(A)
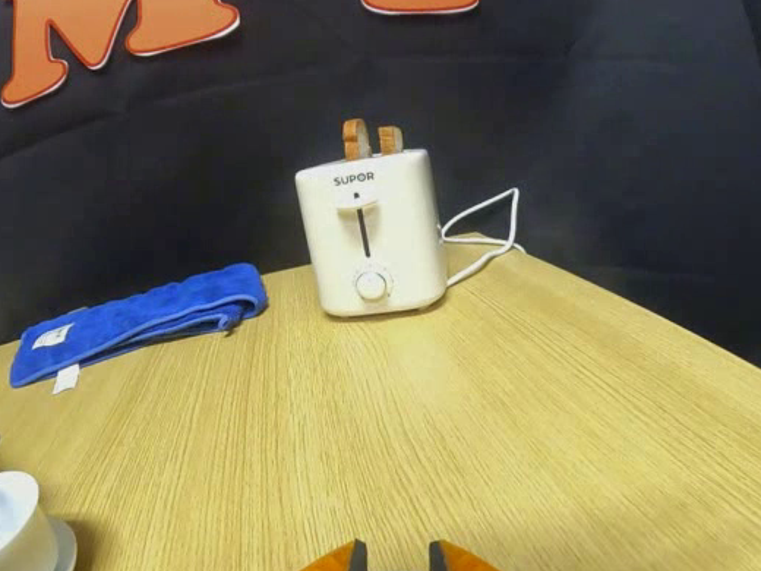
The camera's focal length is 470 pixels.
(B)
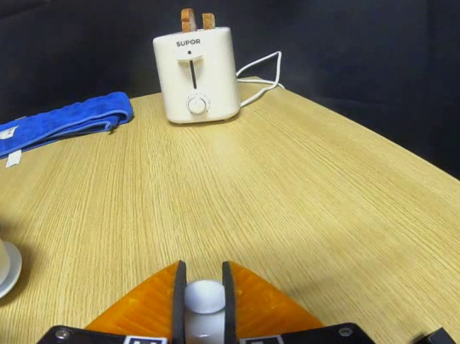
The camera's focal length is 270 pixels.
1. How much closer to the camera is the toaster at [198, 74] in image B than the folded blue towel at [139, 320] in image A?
0.094 meters
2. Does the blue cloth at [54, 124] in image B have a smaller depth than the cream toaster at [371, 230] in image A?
no
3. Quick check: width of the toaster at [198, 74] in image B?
roughly 0.125 meters
